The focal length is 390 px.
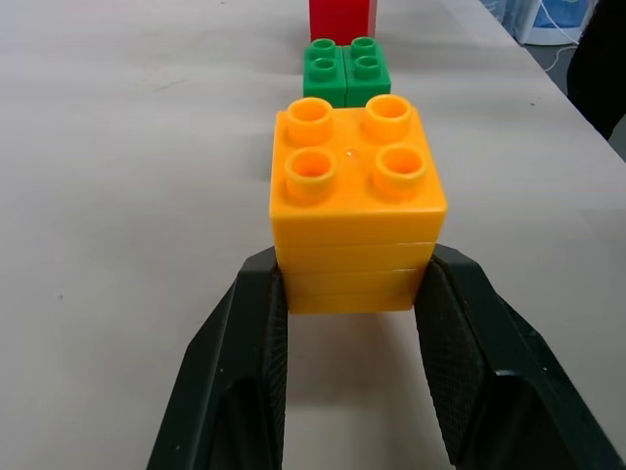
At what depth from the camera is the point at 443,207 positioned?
0.072m

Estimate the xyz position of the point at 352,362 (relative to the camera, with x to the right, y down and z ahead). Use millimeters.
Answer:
(9, 32, 96)

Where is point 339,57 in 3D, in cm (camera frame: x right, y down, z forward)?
(1.0, -7.3, 15.6)

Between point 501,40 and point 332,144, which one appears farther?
point 501,40

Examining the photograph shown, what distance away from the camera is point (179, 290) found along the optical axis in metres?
0.118

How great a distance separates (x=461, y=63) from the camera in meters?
0.217

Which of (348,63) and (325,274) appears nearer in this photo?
(325,274)

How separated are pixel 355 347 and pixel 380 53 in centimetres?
11.6

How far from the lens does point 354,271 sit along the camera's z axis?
8.5 cm

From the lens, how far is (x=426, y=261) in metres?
0.082

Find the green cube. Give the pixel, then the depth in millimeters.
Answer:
(347, 70), 150 millimeters

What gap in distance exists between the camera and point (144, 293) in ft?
0.391

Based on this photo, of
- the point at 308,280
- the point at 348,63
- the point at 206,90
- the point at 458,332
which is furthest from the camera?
the point at 206,90

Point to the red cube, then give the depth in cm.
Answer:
(341, 17), 19.2 cm

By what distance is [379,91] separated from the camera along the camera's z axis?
143 mm

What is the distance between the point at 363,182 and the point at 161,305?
0.245ft

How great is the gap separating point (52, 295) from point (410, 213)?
0.377 feet

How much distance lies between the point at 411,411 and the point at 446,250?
0.039 m

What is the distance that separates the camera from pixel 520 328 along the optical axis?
6.4 cm
